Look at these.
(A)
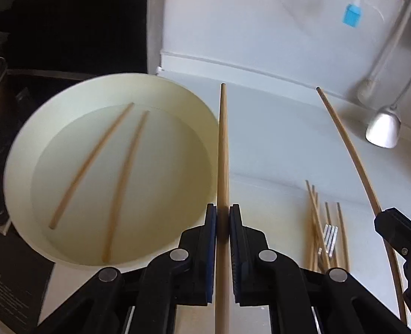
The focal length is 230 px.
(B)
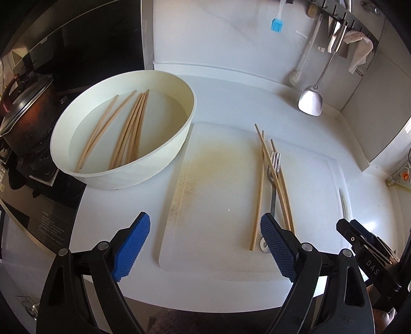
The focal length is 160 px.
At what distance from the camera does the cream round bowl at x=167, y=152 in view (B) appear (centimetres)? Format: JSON {"answer_cm": 20.7}
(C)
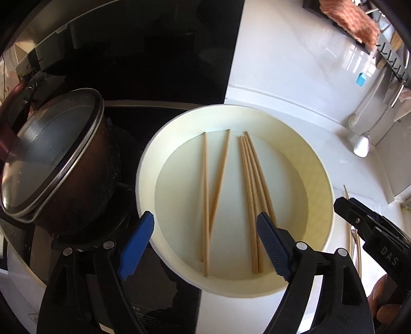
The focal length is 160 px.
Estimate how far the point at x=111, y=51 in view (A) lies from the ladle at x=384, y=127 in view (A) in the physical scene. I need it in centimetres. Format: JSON {"answer_cm": 60.0}
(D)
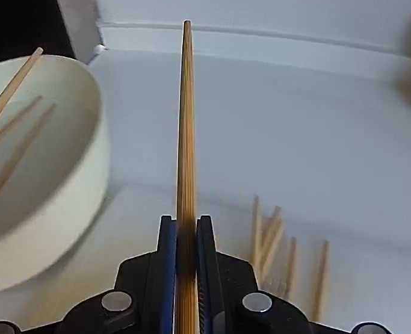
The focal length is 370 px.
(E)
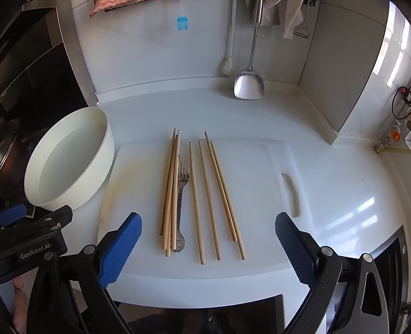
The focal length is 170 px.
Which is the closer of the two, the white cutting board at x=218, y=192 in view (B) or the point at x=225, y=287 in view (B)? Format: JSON {"answer": "point at x=225, y=287 in view (B)"}
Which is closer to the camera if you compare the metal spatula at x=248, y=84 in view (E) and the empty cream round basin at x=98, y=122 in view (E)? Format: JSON {"answer": "empty cream round basin"}
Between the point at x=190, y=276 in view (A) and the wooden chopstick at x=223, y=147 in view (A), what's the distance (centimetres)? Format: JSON {"answer_cm": 9.6}
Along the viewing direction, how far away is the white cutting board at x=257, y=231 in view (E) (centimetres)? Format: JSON {"answer_cm": 25.3}
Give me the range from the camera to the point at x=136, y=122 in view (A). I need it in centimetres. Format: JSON {"answer_cm": 34.2}
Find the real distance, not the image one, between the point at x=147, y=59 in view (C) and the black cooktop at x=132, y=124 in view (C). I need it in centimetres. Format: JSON {"answer_cm": 15.7}
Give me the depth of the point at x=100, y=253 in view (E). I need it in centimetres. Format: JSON {"answer_cm": 6.1}
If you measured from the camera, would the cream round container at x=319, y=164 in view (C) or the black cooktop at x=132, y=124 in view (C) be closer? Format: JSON {"answer": "cream round container"}
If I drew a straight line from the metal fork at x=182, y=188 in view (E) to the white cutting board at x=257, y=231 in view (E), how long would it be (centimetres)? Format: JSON {"answer_cm": 15.0}
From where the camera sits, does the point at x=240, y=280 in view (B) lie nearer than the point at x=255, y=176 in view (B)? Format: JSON {"answer": true}
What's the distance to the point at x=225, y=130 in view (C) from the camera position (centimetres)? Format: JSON {"answer_cm": 30.0}
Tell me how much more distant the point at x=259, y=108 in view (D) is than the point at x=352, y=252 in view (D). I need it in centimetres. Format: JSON {"answer_cm": 14.4}
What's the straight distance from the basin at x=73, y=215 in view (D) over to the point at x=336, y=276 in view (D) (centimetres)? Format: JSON {"answer_cm": 20.8}
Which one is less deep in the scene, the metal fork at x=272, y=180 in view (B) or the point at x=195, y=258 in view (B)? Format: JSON {"answer": "point at x=195, y=258 in view (B)"}
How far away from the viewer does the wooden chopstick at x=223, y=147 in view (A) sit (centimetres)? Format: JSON {"answer_cm": 15.3}
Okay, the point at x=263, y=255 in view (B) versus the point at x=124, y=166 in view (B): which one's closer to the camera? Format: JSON {"answer": "point at x=124, y=166 in view (B)"}
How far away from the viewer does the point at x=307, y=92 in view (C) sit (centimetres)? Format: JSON {"answer_cm": 34.5}
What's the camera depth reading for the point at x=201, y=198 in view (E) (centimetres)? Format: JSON {"answer_cm": 28.7}
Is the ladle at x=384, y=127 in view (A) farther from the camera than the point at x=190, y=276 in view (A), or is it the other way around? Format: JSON {"answer": "ladle at x=384, y=127 in view (A)"}
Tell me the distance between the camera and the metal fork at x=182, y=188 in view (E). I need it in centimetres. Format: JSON {"answer_cm": 29.3}
